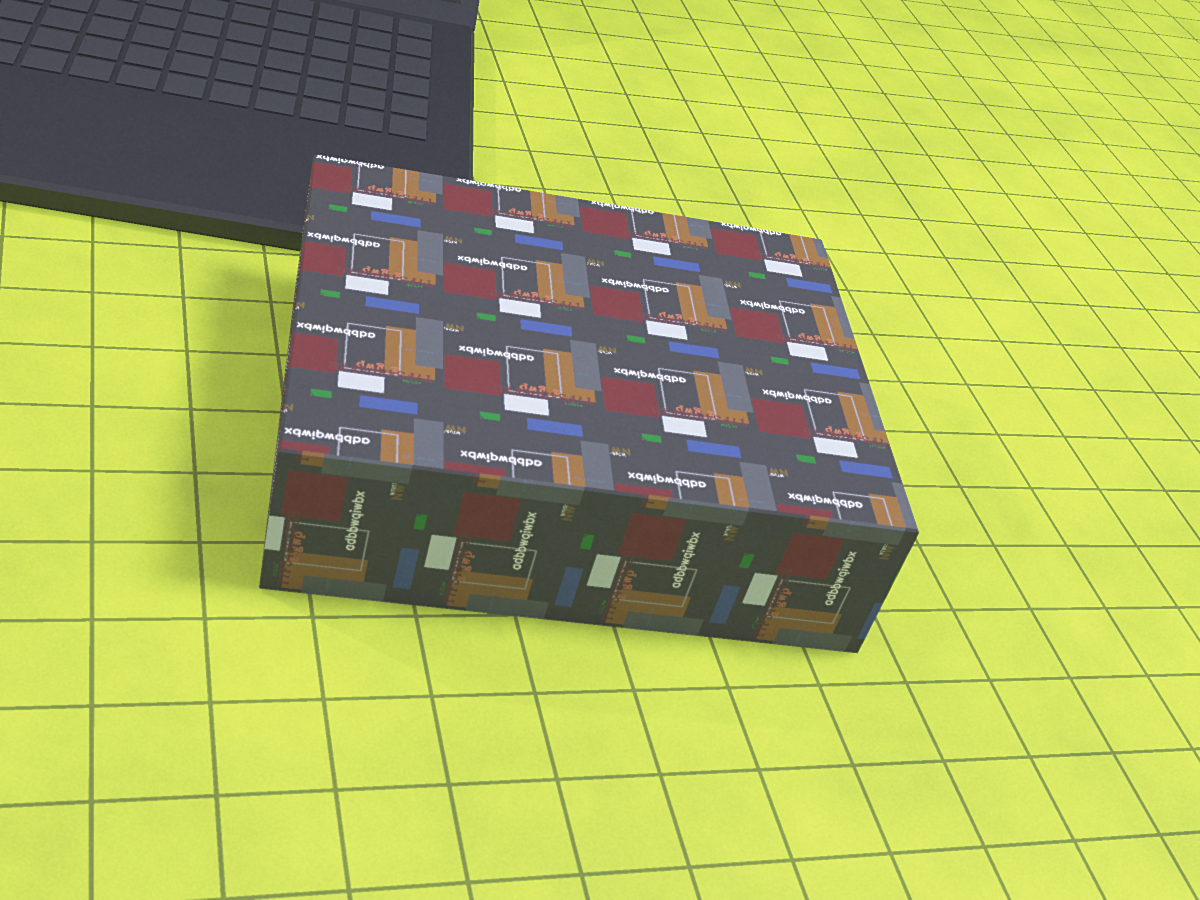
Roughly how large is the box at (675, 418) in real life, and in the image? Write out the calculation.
Actual size ≈ 19.4 cm
Edges: (285, 371), (889, 444)
Apparent size = √((889 - 285)² + (444 - 371)²) = 608 px
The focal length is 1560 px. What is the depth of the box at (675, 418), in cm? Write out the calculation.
Distance = focal length × actual size / apparent size = 1560 × 19.4 / 608 = 49.8 cm
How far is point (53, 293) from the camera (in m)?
0.557
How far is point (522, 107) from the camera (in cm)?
74.4
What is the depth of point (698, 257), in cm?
56.9
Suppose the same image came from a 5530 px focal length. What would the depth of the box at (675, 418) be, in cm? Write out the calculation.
Distance = focal length × actual size / apparent size = 5530 × 19.4 / 608 = 176.5 cm
